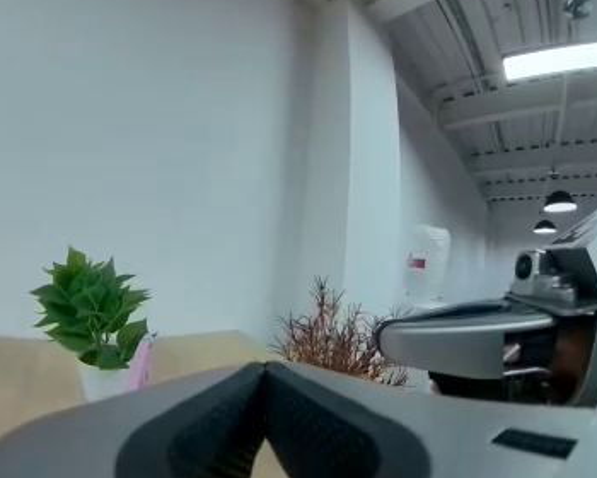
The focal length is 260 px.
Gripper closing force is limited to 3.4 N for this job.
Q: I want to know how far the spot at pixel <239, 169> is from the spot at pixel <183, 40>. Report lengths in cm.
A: ~63.5 cm
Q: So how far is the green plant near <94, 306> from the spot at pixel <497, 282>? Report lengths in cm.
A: ~654.7 cm
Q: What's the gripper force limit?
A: The gripper closing force limit is 3.4 N.
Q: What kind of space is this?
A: It is an indoor space with white walls and a high ceiling with exposed beams.
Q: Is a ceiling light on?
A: Yes, a bright rectangular ceiling light is on.
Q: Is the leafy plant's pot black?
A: No, the leafy plant's pot is white.
